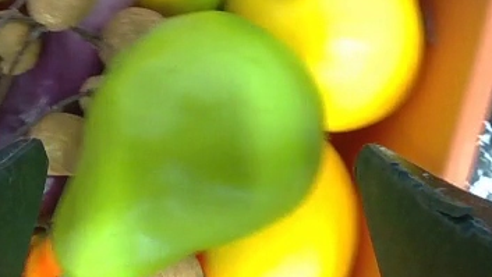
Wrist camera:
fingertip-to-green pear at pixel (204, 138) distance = 0.8 cm
